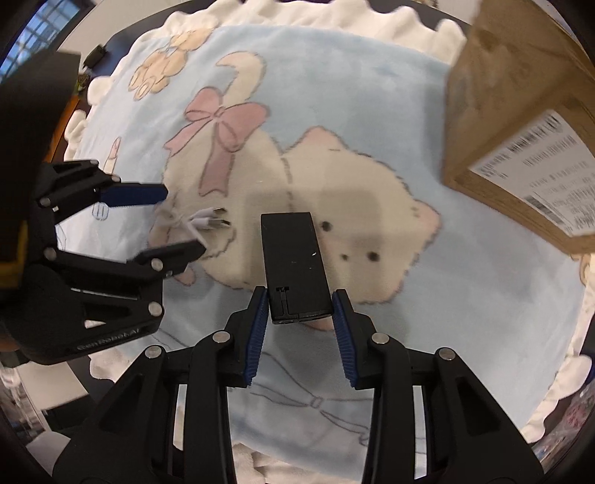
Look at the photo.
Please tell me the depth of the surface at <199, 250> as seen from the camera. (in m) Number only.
0.141
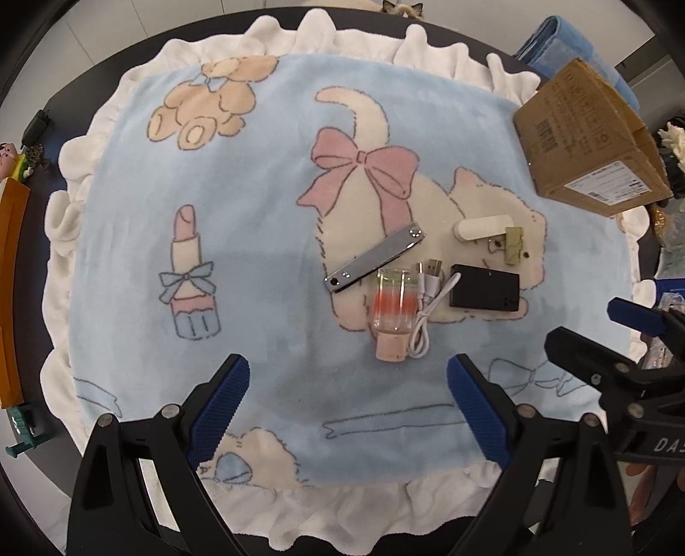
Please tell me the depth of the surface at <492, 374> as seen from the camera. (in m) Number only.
0.189
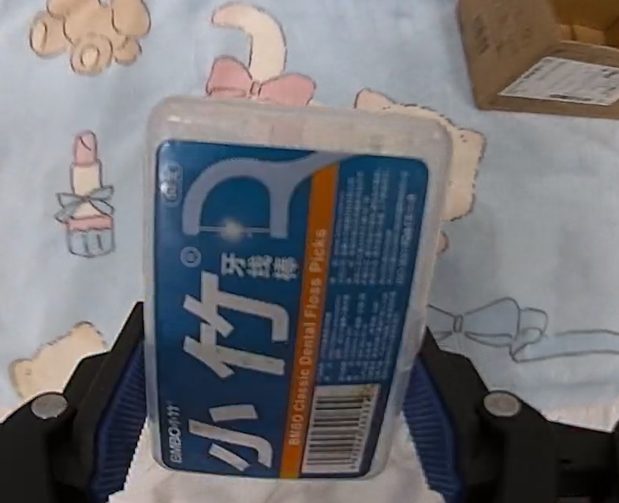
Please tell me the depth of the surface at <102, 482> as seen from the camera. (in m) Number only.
0.069
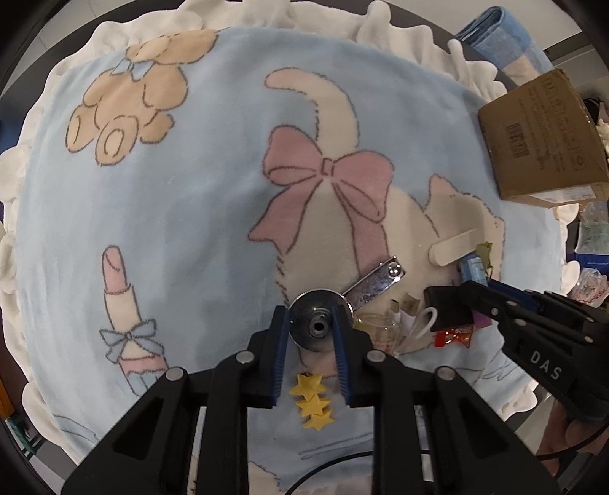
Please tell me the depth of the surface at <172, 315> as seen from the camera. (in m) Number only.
0.112
